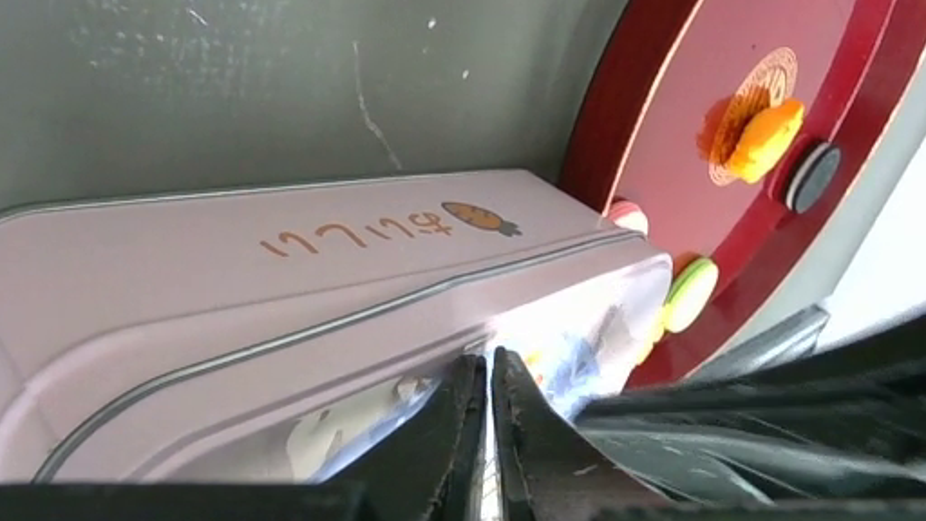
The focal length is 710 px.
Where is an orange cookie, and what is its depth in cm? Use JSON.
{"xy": [756, 140], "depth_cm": 32.8}
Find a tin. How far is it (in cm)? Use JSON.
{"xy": [254, 293], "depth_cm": 13.0}
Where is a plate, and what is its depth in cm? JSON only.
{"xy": [832, 4], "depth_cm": 33.9}
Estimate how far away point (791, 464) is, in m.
0.175
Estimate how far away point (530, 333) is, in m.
0.166
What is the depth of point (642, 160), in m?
0.286
